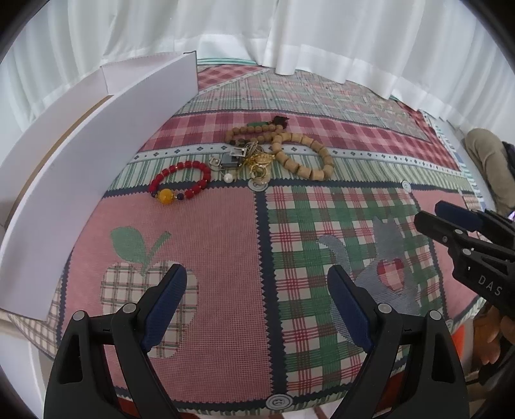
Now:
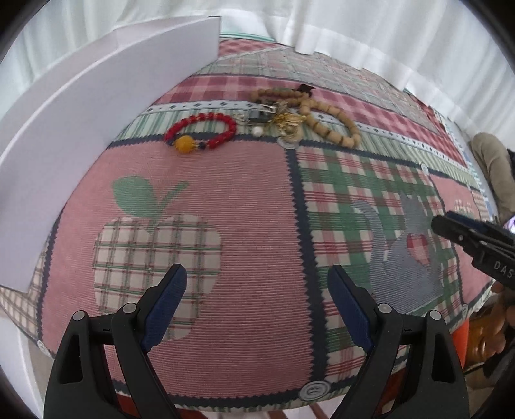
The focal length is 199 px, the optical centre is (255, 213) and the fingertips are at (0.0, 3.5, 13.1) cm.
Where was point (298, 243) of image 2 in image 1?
[261, 282]
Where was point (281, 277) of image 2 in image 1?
[246, 311]
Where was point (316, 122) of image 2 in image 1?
[286, 159]
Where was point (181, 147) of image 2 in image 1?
[163, 200]
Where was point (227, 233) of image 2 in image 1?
[202, 276]
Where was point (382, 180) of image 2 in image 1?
[354, 209]
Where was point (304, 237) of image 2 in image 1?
[266, 276]
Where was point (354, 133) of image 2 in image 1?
[325, 164]
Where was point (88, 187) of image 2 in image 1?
[90, 235]
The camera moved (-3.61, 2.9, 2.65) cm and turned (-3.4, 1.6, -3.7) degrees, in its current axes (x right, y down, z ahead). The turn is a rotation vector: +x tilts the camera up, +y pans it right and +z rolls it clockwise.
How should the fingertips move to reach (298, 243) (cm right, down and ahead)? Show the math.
Same point in image 1: (261, 282)
Lens distortion: small
With the camera's turn undone = (261, 282) rotated by (3.4, -1.6, 3.7) degrees = (251, 269)
Parallax in x = 251 - 298 = -47 px
Pixels from centre = 251 - 255 = -4 px
Depth = (focal length * move right - pixels from centre * move ahead) / parallax = (199 * (-3.61) - (-4) * 2.65) / (-47) = (-718.39 - (-10.6)) / (-47) = -707.79 / (-47) = 15.1 cm
Right of the camera = (x - centre x) * depth / focal length = (298 - 255) * 15.1 / 199 = 3.3 cm
Down from the camera = (y - centre y) * depth / focal length = (243 - 213) * 15.1 / 199 = 2.3 cm
Offset = (right, down, depth) - fingertips = (3.3, 2.3, 15.1) - (0.0, 3.5, 13.1) = (3.3, -1.2, 2.0) cm
If I closed now, would that point be between the fingertips? no
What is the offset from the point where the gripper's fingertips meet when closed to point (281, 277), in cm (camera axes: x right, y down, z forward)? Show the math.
Same point in image 1: (246, 311)
Lens distortion: small
With the camera's turn undone = (246, 311) rotated by (3.4, -1.6, 3.7) degrees = (235, 296)
Parallax in x = 235 - 281 = -46 px
Pixels from centre = 235 - 255 = -20 px
Depth = (focal length * move right - pixels from centre * move ahead) / parallax = (199 * (-3.61) - (-20) * 2.65) / (-46) = (-718.39 - (-53)) / (-46) = -665.39 / (-46) = 14.5 cm
Right of the camera: about 1.9 cm
Down from the camera: about 4.9 cm
Offset = (right, down, depth) - fingertips = (1.9, 4.9, 14.5) - (0.0, 3.5, 13.1) = (1.9, 1.4, 1.4) cm
If I closed now, would that point be between the fingertips? maybe
